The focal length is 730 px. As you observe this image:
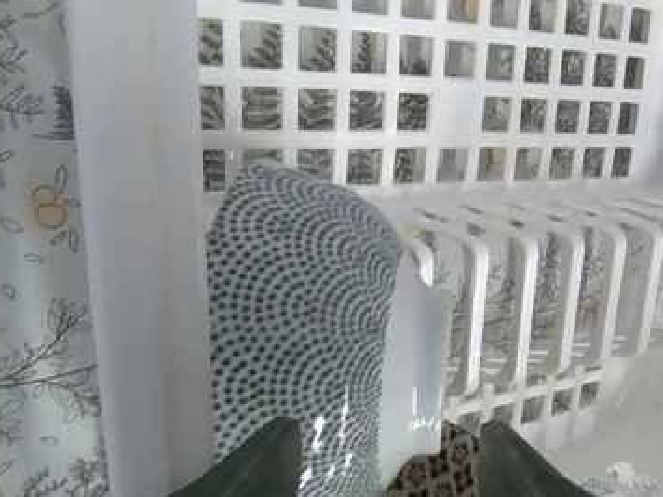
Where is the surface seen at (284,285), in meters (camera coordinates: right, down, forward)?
(-0.011, 0.009, 0.170)

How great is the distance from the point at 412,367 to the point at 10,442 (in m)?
0.15

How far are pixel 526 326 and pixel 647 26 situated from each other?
169mm

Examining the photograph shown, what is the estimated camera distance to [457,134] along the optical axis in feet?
0.97

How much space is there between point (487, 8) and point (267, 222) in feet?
0.53

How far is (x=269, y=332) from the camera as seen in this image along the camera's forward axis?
0.546 feet

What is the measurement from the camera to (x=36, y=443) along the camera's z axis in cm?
25.3

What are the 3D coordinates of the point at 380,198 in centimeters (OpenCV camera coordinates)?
(1.9, -1.9, 28.4)

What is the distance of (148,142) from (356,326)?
0.07 m

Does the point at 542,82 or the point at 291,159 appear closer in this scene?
the point at 291,159

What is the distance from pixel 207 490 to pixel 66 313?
6.54 inches

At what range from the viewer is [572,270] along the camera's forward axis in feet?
0.90

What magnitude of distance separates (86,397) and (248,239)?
0.12 metres

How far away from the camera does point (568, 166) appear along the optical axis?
0.34m

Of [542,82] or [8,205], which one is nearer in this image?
[8,205]

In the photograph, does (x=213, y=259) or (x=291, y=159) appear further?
(x=291, y=159)

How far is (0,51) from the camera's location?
22.8 cm

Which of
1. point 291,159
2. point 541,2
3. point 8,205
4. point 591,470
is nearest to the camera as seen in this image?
point 8,205

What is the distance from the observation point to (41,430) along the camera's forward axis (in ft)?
0.83

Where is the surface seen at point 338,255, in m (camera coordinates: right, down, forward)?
(0.002, 0.002, 0.176)

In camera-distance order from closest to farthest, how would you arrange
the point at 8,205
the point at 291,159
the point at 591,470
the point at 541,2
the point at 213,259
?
the point at 213,259, the point at 8,205, the point at 291,159, the point at 541,2, the point at 591,470

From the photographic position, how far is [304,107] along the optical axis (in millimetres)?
264

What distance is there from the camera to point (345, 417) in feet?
0.57
